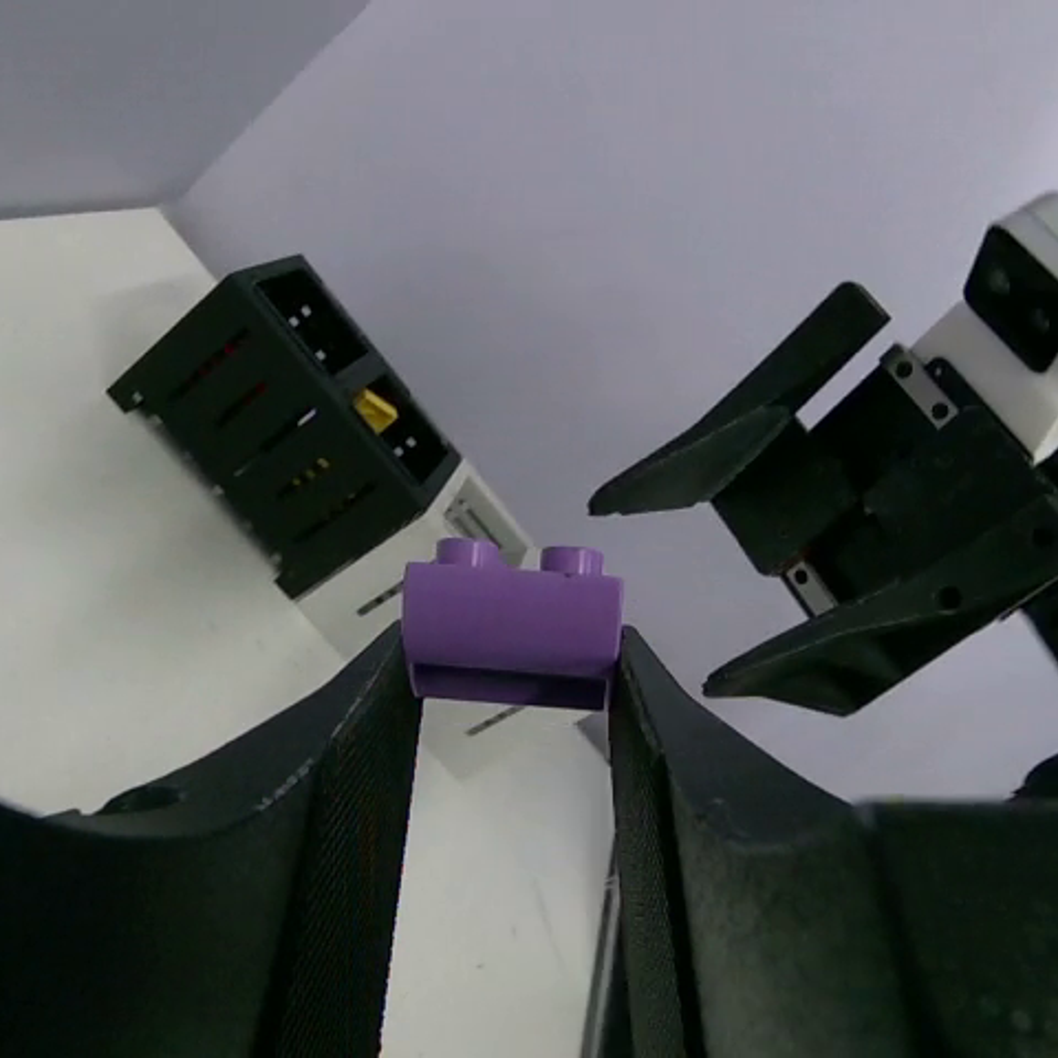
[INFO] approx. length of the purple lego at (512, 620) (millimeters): 32
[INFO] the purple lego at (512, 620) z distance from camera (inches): 4.9
